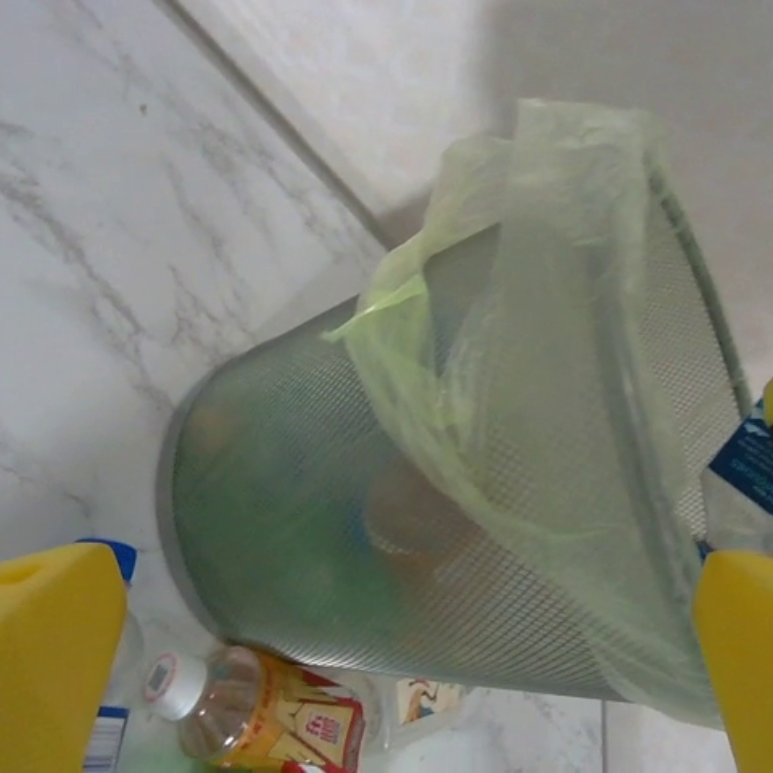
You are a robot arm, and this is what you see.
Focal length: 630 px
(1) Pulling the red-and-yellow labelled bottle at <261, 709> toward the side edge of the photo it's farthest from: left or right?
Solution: Right.
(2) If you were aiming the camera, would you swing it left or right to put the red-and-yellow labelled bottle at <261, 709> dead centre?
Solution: Left.
